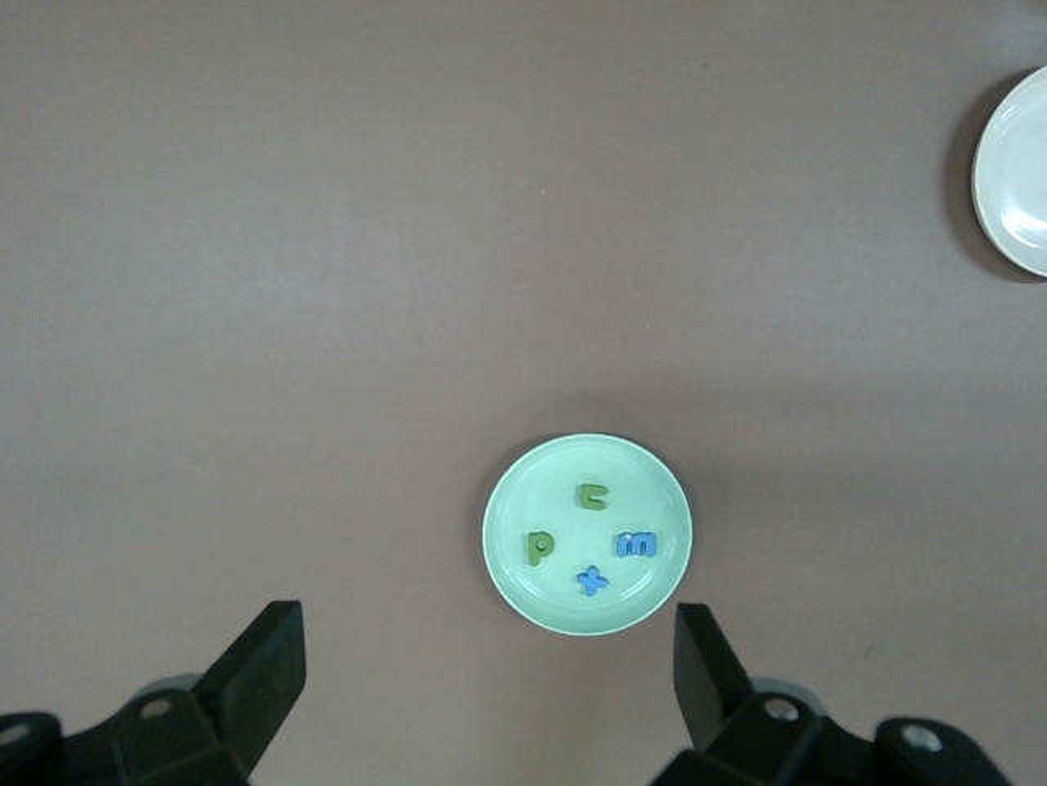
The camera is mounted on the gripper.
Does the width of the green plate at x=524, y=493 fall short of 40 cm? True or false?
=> True
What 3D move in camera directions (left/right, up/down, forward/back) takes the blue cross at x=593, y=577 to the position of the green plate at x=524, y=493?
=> Left by 6.7 cm, up by 8.3 cm, back by 0.5 cm
